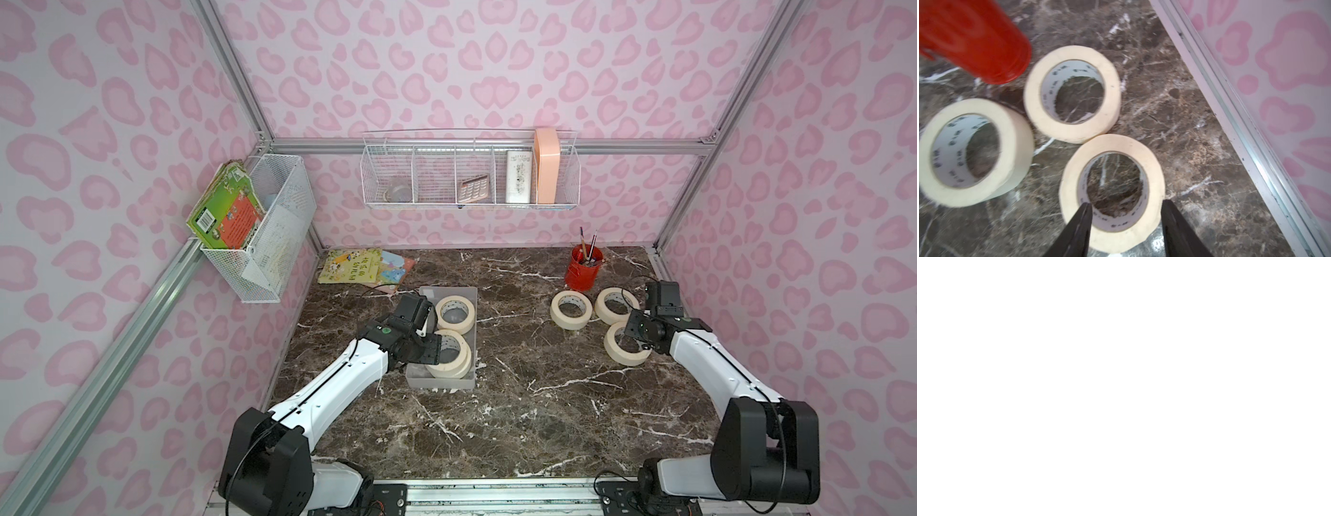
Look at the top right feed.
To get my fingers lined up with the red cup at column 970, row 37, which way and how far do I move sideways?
16.0 centimeters to the left
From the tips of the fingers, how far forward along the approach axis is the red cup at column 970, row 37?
10.9 centimeters
